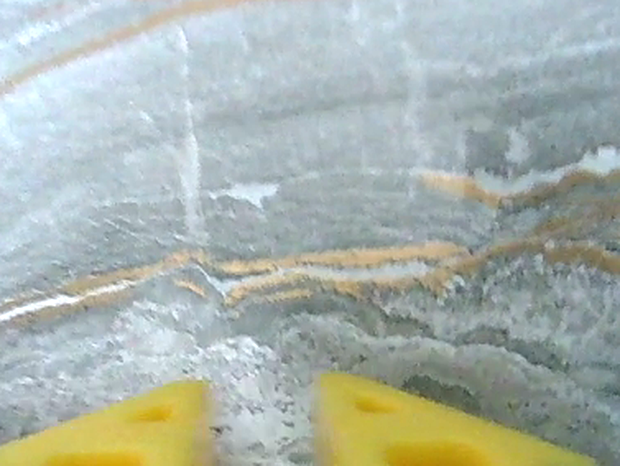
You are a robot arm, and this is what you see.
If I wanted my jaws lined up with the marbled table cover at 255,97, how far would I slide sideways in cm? 0.1 centimetres left
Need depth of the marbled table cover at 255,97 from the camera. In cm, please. 10.7 centimetres
